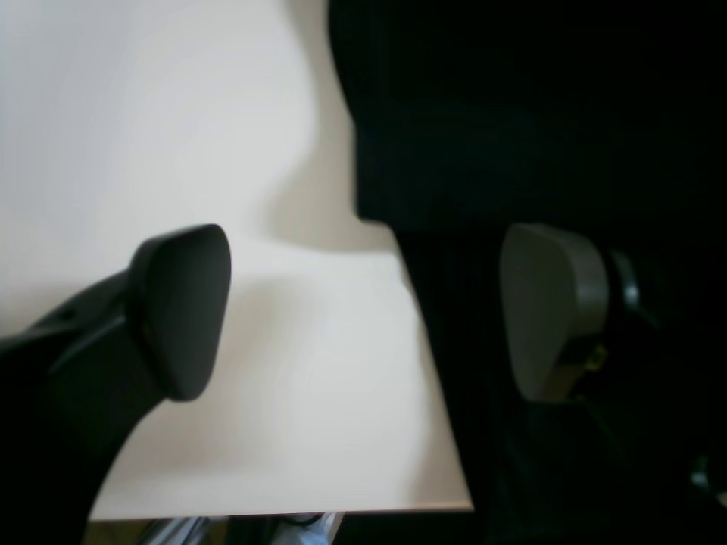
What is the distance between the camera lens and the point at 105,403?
0.224 feet

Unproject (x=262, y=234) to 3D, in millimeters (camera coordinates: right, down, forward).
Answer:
(-53, -20, 219)

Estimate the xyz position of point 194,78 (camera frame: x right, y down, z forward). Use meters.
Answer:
(-0.088, -0.102, 0.219)

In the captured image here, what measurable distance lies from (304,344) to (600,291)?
0.172 metres

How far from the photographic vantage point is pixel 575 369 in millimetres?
73

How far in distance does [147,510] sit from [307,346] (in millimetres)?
158

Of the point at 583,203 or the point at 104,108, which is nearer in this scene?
the point at 583,203

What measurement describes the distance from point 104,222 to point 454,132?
0.663 feet

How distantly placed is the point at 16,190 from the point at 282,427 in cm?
21.5

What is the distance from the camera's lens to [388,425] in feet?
0.689

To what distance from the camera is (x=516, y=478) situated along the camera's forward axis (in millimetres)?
187

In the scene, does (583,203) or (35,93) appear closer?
(583,203)

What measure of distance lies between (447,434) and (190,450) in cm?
15.4

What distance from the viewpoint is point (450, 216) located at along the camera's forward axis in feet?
0.605

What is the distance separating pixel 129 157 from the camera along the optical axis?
9.19 inches

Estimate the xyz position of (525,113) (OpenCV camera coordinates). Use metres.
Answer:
(0.071, -0.069, 0.177)

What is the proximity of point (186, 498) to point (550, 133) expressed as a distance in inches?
11.14

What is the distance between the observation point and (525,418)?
184 mm

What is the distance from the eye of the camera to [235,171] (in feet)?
0.718

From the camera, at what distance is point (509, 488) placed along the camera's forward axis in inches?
7.45
